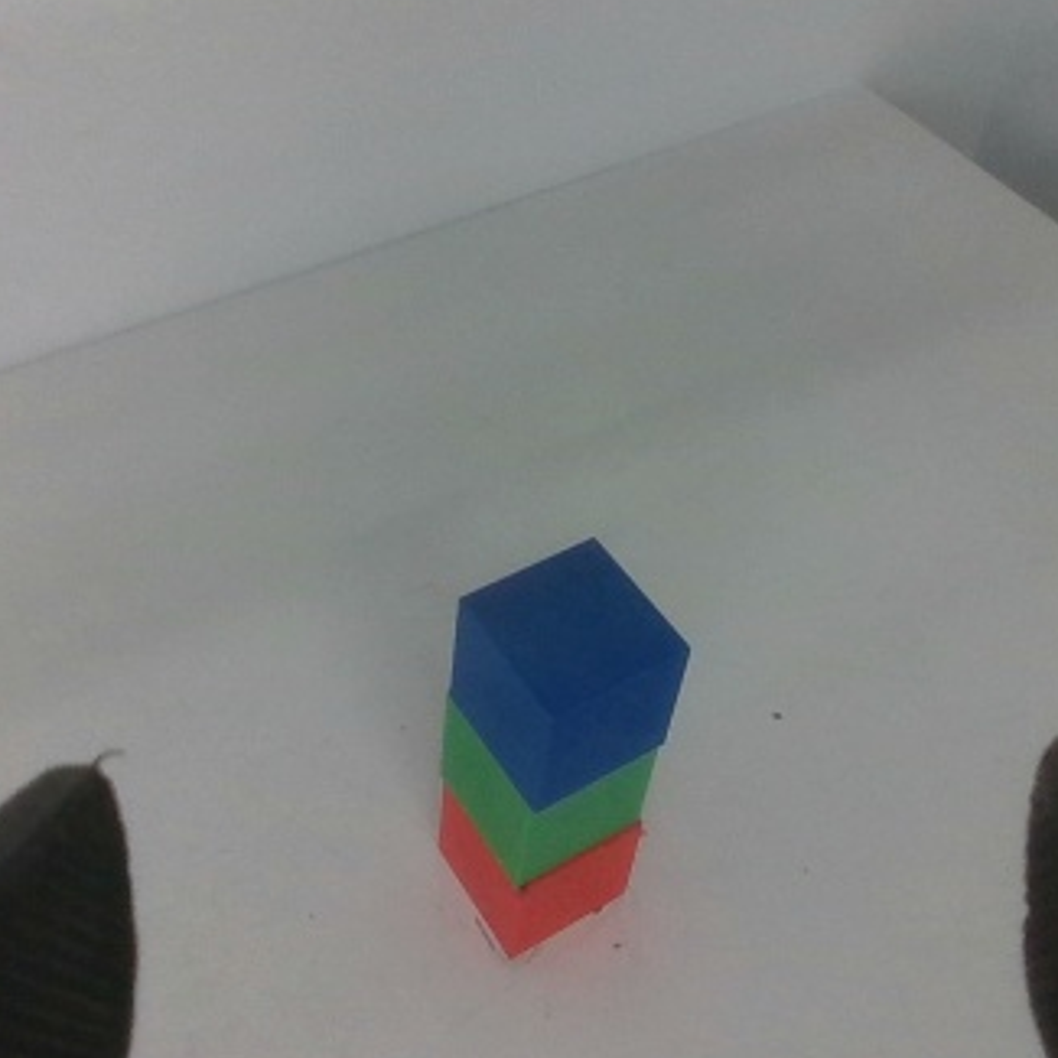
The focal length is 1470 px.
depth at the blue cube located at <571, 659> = 42.1 centimetres.
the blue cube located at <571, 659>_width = 7.0 centimetres.
